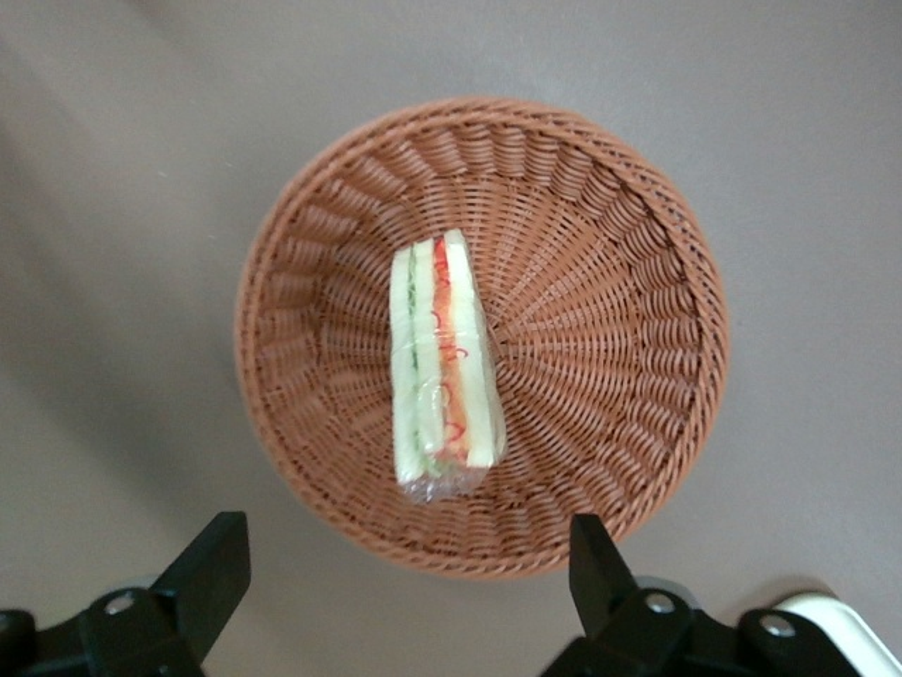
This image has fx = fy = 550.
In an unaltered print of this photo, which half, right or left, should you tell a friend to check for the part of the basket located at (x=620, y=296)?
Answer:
right
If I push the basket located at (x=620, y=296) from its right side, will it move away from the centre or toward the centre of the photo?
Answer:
toward the centre
